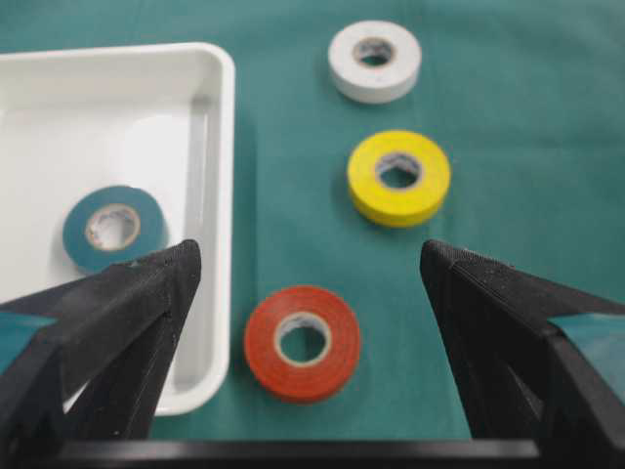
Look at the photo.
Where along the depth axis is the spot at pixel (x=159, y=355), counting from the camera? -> Approximately 138 mm
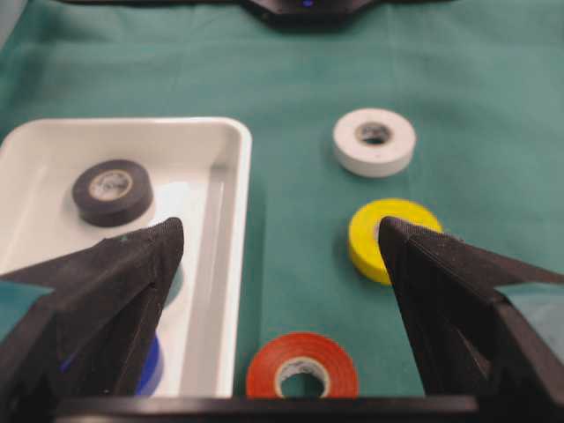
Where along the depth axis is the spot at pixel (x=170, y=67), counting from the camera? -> Approximately 638 mm
